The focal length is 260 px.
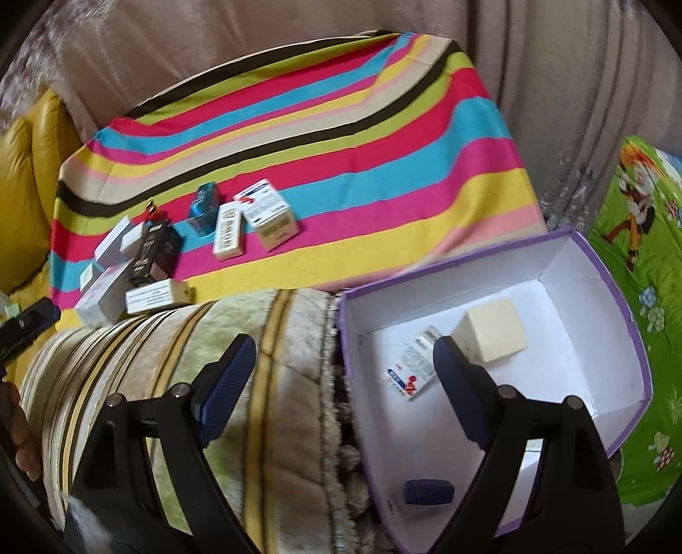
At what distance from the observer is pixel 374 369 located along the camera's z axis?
0.28 meters

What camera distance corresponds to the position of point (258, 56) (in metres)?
0.47

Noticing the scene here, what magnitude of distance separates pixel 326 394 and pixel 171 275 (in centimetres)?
23.3

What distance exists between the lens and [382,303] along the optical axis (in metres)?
0.25

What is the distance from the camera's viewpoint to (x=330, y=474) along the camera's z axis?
111 mm

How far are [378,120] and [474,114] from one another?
17.6 centimetres

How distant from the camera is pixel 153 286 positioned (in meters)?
0.21

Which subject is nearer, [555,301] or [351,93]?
[555,301]

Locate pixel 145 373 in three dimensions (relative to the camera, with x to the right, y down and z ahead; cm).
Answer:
(-13.0, 7.0, 12.3)

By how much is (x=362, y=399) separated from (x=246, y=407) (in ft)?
0.34

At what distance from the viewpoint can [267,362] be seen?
0.487ft

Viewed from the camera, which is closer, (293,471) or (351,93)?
(293,471)

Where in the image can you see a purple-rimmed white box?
(613, 293)

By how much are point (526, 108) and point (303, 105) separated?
0.62 metres

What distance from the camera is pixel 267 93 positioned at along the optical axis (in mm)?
529

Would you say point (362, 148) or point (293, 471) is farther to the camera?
point (362, 148)

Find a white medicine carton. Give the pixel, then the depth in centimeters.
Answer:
[411,365], 23.1 centimeters

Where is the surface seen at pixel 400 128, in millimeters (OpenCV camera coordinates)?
(81, -200, 342)

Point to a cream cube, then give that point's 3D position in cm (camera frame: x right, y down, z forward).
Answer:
(496, 334), at (13.1, 5.9, 19.4)

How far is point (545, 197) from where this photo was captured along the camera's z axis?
829mm
